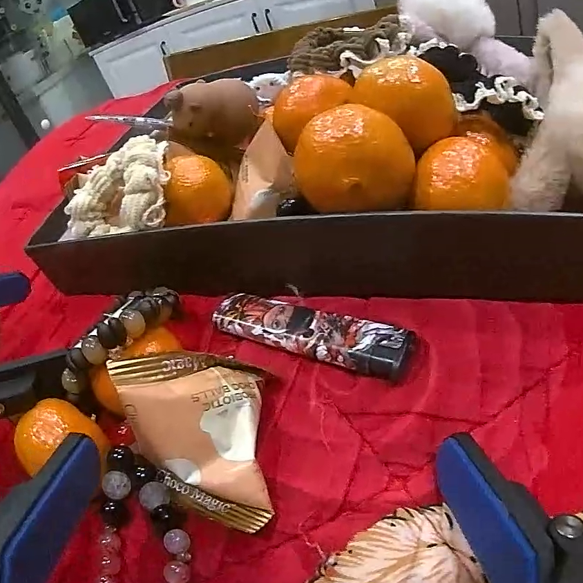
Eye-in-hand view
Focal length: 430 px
[request] Where in the image do you see a snack packet, and how far from the camera (in mm)? If something is missing from the image, reply 'unknown'.
[reply] (199, 435), 111 mm
[request] Find the tray. Give the pixel, then the depth in mm. If something is missing from the image, reply 'unknown'.
[reply] (371, 262), 144 mm
[request] At which pixel can you see the lighter, and how far away, in mm? If something is missing from the image, reply 'unknown'.
[reply] (316, 335), 144 mm
